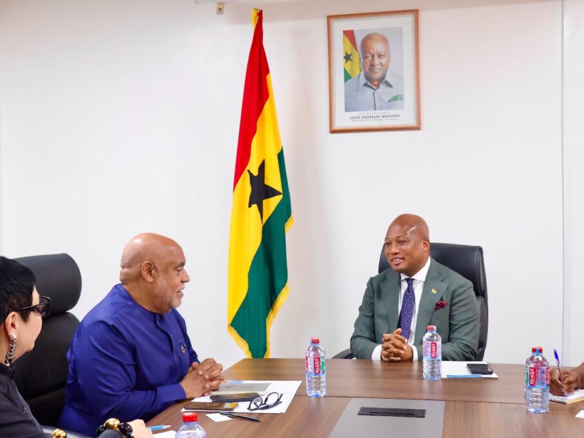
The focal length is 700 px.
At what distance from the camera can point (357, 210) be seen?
4.46 meters

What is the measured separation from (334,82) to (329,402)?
261 centimetres

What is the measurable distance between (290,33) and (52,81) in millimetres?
1729

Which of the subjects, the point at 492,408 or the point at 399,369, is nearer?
the point at 492,408

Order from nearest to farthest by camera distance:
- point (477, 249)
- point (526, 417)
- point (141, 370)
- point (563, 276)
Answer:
point (526, 417) < point (141, 370) < point (477, 249) < point (563, 276)

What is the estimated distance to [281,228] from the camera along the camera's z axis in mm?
4300

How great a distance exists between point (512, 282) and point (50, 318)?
275 cm

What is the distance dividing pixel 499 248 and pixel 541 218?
30 cm

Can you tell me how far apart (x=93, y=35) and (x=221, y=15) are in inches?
36.5

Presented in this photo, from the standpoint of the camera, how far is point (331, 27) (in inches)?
174

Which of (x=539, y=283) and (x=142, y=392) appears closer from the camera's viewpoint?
(x=142, y=392)

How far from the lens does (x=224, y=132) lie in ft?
15.2

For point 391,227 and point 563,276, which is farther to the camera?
point 563,276

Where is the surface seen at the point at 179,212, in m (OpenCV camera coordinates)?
(-0.77, -0.04, 4.73)

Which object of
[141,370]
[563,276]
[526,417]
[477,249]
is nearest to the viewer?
[526,417]

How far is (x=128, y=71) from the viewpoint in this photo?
4.77 meters

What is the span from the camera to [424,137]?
14.2 feet

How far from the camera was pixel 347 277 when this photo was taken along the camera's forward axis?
450 centimetres

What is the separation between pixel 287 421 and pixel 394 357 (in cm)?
92

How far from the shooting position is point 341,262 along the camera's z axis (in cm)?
450

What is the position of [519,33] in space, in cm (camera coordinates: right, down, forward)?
(136, -111, 419)

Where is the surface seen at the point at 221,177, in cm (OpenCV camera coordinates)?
(-47, -28, 466)

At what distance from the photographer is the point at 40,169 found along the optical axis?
16.2ft
